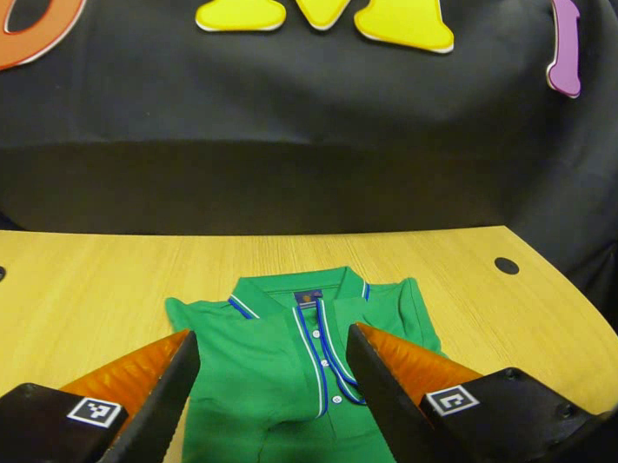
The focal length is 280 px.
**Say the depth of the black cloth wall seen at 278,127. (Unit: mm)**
Approx. 305 millimeters

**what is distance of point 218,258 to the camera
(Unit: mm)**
Approx. 378 millimeters

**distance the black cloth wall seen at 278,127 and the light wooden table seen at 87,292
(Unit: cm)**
Approx. 35.3 centimeters

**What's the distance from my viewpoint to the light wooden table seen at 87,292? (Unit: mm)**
Approx. 279 millimeters

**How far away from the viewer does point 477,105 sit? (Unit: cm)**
Approx. 33.4 centimeters

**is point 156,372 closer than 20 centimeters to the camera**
Yes

